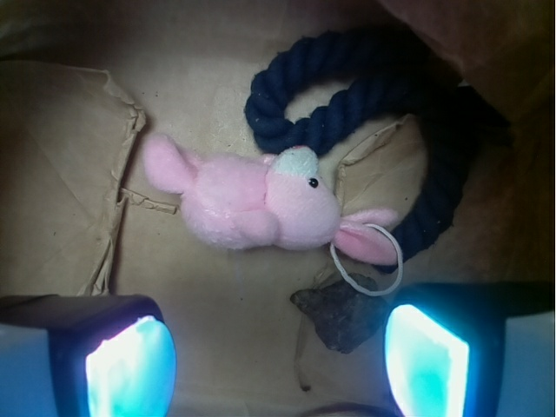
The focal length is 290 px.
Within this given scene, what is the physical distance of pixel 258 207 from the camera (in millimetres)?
103

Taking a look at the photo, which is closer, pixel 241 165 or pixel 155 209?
pixel 241 165

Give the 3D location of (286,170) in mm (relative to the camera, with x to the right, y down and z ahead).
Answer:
(8, -16, 107)

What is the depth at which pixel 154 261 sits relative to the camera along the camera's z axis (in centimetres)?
13.8

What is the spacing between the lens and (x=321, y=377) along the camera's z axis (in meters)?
0.143

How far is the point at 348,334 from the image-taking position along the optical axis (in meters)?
0.116

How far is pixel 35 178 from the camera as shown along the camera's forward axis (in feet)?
0.432

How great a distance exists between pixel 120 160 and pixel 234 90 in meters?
0.061

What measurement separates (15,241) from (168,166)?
0.337 ft

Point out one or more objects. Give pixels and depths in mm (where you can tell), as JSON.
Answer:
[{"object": "pink bunny", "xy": [253, 203], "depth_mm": 103}, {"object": "dark blue rope", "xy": [383, 95]}, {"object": "rock", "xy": [340, 315], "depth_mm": 114}]

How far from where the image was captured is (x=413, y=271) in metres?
0.136

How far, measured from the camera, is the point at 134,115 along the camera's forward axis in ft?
0.405

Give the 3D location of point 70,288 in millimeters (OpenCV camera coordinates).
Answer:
(-94, 37, 134)

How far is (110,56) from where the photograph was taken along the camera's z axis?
4.93 inches

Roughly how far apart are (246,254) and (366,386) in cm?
9.2

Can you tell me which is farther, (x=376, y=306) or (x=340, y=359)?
(x=340, y=359)

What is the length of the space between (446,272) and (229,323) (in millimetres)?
108
